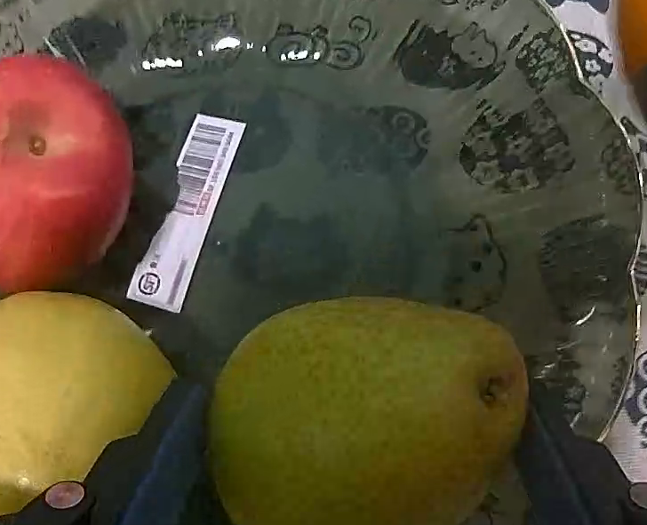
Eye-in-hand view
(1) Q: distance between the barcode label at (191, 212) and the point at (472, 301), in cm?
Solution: 10.1 cm
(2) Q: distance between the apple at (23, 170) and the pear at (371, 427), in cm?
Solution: 10.8 cm
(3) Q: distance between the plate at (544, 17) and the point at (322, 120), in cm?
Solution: 9.0 cm
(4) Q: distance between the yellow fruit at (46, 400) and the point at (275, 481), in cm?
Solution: 5.3 cm
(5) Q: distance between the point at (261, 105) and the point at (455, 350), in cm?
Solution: 13.8 cm
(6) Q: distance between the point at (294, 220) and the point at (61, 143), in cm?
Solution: 8.4 cm
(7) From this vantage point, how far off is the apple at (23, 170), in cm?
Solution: 12.8 cm
